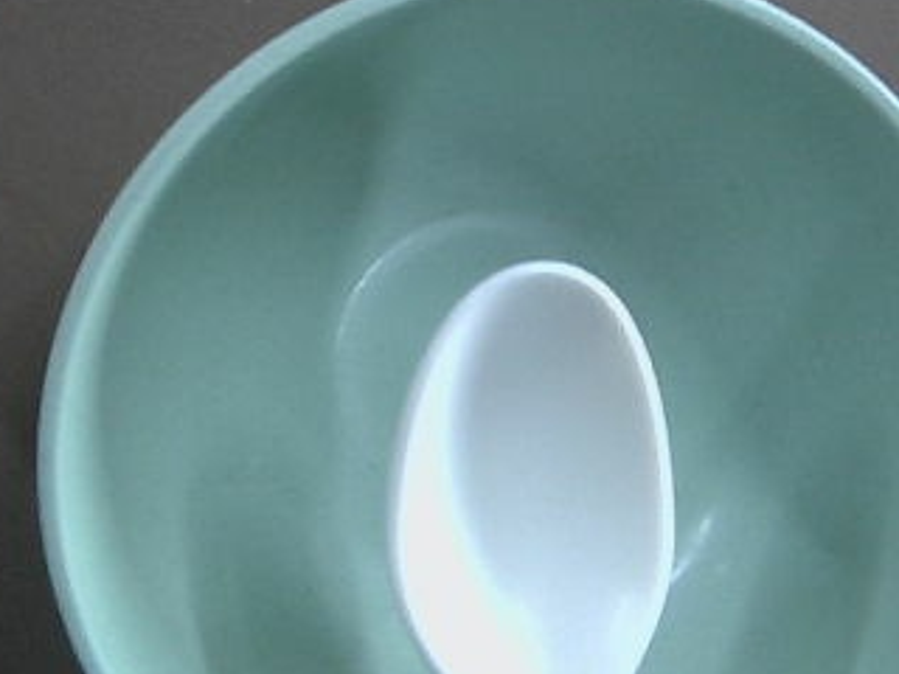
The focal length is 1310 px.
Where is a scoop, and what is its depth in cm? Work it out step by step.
Position in the image: (535, 515)
Edges: (391, 570), (670, 570)
Size in the image = 670 − 391 = 279 px
Actual size ≈ 3.5 cm
Depth = focal length × actual size / size in the image = 1310 × 3.5 / 279 = 16.4 cm
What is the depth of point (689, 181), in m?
0.214
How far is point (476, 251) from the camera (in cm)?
22.5
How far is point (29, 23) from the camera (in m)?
0.217
